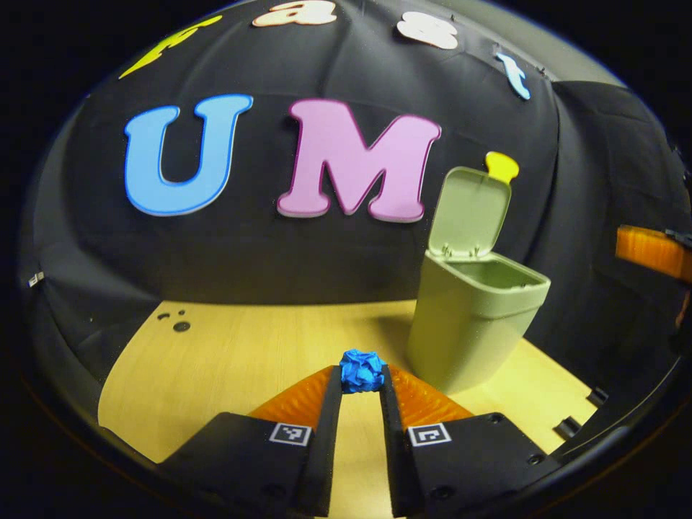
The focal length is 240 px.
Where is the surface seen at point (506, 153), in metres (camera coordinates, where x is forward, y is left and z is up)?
(0.513, -0.486, 0.380)

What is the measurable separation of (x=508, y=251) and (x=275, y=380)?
89.4 centimetres

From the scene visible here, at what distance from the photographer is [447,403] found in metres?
0.077

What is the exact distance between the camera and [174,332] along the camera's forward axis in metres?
0.465

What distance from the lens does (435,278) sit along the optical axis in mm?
386

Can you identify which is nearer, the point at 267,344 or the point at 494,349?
the point at 494,349

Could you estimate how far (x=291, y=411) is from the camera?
7.6cm

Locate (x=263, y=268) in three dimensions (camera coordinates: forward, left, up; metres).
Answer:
(0.566, 0.212, -0.025)

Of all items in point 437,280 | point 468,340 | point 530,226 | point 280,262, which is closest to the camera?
point 468,340

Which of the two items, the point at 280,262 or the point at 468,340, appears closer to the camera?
the point at 468,340

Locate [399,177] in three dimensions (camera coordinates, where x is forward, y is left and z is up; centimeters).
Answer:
(49.2, -12.1, 21.5)

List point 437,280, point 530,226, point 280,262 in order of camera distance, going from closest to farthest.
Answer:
point 437,280 → point 280,262 → point 530,226

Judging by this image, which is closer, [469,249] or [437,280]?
[437,280]

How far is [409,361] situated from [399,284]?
10.41 inches

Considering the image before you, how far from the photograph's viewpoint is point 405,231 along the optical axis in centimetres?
57.4

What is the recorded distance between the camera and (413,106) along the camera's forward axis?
408mm

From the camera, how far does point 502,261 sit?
1.441 ft

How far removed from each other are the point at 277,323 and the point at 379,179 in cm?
48.2

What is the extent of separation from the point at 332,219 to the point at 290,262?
161mm

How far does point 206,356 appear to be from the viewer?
415mm

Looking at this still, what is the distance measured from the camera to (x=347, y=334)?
0.559m

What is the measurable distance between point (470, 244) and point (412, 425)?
47.7 centimetres

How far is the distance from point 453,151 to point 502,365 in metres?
0.637
